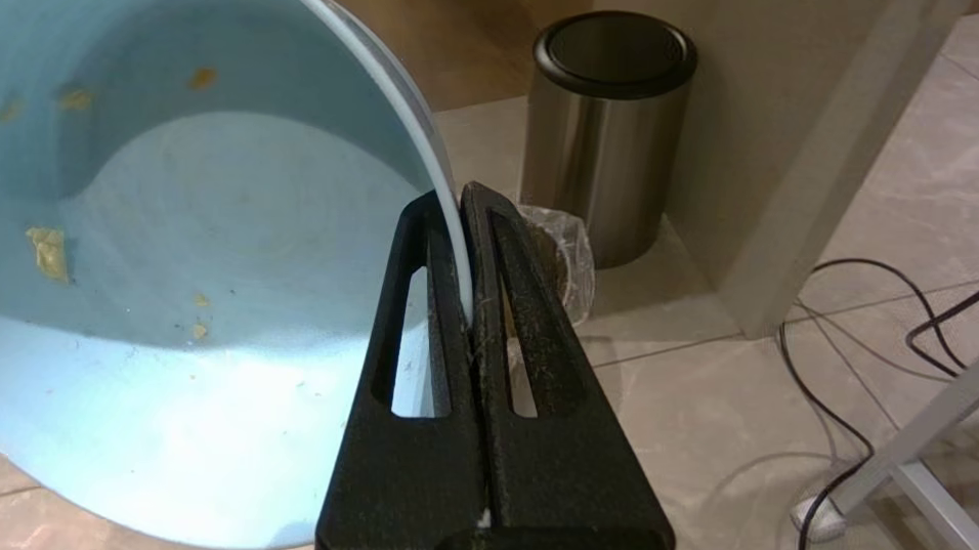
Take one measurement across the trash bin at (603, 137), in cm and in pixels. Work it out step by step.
Actual size ≈ 19.7 cm
Edge pixels: (528, 120), (674, 153)
Size in pixels = √((674 - 528)² + (153 - 120)²) = 150 px
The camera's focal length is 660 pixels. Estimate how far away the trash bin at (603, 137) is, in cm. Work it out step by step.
Distance = focal length · actual size / size in pixels = 660 · 19.7 / 150 = 86.7 cm
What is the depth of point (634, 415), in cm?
84.4
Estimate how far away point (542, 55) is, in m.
0.869
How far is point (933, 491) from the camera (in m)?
0.609
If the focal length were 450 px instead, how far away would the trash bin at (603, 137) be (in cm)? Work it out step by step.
Distance = focal length · actual size / size in pixels = 450 · 19.7 / 150 = 59.1 cm
